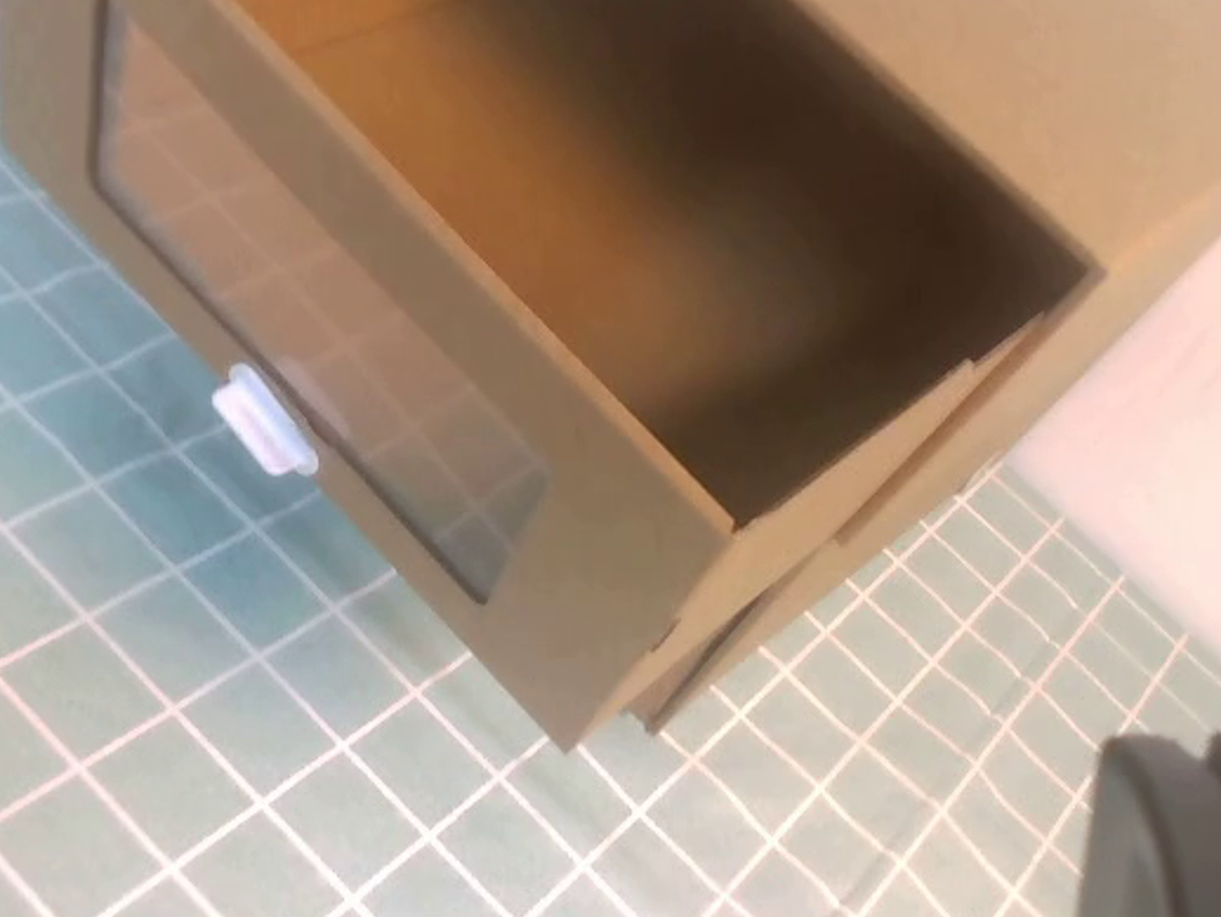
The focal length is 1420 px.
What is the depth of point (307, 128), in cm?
36.1
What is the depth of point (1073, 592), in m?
0.792
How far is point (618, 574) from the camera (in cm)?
35.7
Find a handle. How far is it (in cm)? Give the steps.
Position in the image: (267, 427)
Endpoints: (229, 380), (303, 475)
Size in pixels = √((303 − 229)² + (475 − 380)²) = 120 px
Actual size ≈ 3.5 cm
Distance = focal length × actual size ÷ size in pixels = 1420 × 3.5 ÷ 120 = 41.4 cm
